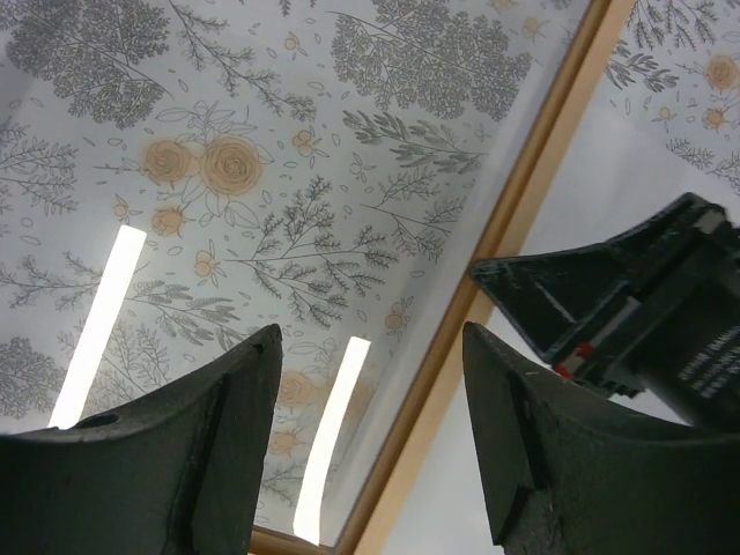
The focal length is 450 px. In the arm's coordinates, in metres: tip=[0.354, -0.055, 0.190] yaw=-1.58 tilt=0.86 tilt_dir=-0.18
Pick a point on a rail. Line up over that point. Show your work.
Rail: at (520, 197)
Spot straight below the gripper: (322, 301)
Offset right in the image: about 0.117 m
Offset up in the image: about 0.068 m
Image right, in the arm's axes = (cos(yaw), sin(yaw)) = (cos(-1.58), sin(-1.58)) = (-0.009, -1.000)
Image up, in the arm's axes = (-sin(yaw), cos(yaw)) = (1.000, -0.009)
Move = offset right * image right + offset up * image up = 0.117 * (-0.009, -1.000) + 0.068 * (1.000, -0.009) = (0.067, -0.118) m
Goal = tip + move = (0.354, -0.055) + (0.067, -0.118) = (0.421, -0.173) m
Length of the move = sqrt(0.067^2 + (-0.118)^2) = 0.136 m
Lined up to begin with (within 0.02 m)? 0.136 >= 0.02, so no
